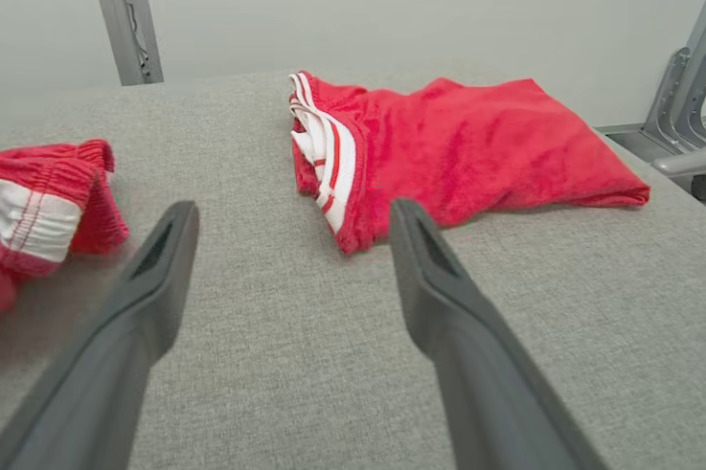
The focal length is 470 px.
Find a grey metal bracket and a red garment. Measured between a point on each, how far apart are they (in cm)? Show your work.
Grey metal bracket: pixel (690, 125), depth ≈ 95.2 cm
Red garment: pixel (476, 149), depth ≈ 28.7 cm
Gap across the image ≈ 72.4 cm
Depth gap = 95.2 − 28.7 = 66.5 cm
Total distance = √(gap across the image² + depth gap²) = √(72.4² + 66.5²) = 98.3 cm
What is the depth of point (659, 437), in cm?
17.3
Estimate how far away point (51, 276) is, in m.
0.237
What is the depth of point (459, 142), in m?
0.288
